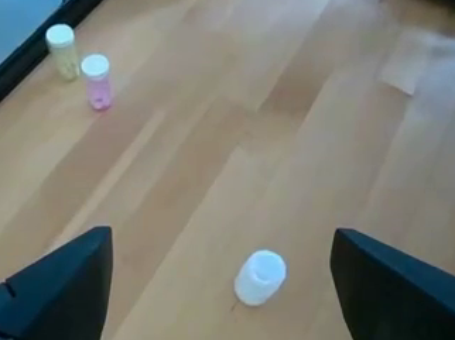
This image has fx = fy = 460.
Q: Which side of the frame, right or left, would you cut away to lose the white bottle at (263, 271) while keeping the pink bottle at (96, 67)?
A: Right
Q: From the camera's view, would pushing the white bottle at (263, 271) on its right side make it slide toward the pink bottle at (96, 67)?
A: Yes
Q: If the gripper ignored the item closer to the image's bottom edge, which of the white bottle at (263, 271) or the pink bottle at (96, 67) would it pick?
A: The pink bottle
